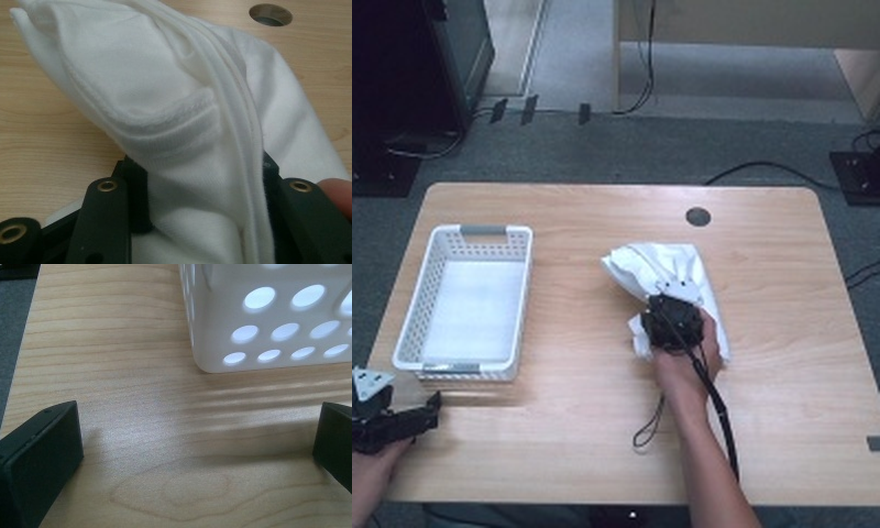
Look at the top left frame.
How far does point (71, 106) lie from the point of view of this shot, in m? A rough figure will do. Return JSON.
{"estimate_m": 0.19}

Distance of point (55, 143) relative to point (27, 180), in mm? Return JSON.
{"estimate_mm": 31}

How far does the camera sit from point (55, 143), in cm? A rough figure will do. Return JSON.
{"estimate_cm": 17}

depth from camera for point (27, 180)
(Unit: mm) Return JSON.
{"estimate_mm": 155}

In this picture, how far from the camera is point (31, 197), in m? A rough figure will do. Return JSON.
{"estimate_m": 0.15}

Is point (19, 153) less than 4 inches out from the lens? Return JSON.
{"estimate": false}

